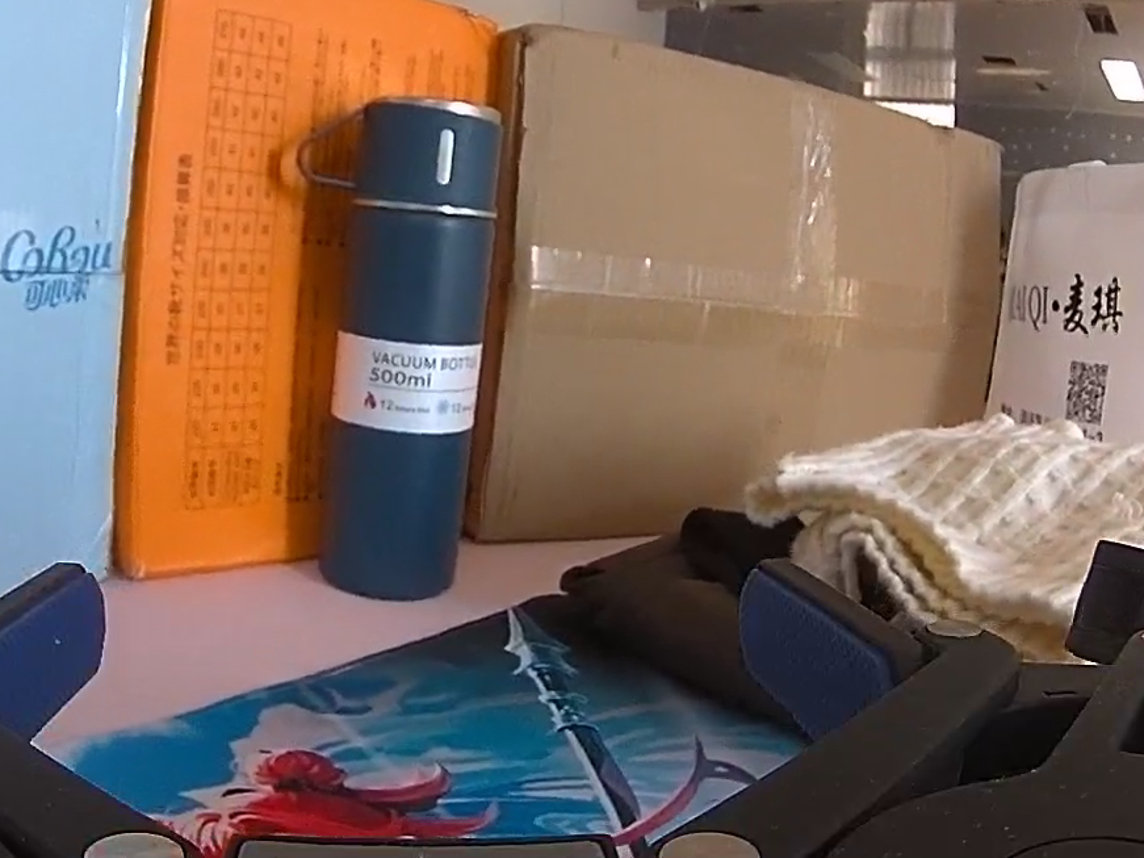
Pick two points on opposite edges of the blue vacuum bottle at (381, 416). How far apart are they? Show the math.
Actual size ≈ 22.5 cm
Opposite edges: (367, 595), (408, 99)
Apparent size = √((408 - 367)² + (595 - 99)²) = 498 px
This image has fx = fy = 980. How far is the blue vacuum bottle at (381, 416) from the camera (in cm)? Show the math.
Depth = focal length · actual size / apparent size = 980 · 22.5 / 498 = 44.3 cm
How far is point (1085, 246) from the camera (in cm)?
60.4
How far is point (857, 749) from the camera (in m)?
0.073
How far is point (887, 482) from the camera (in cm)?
38.8
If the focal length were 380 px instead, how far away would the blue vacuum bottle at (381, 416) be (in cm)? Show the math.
Depth = focal length · actual size / apparent size = 380 · 22.5 / 498 = 17.2 cm
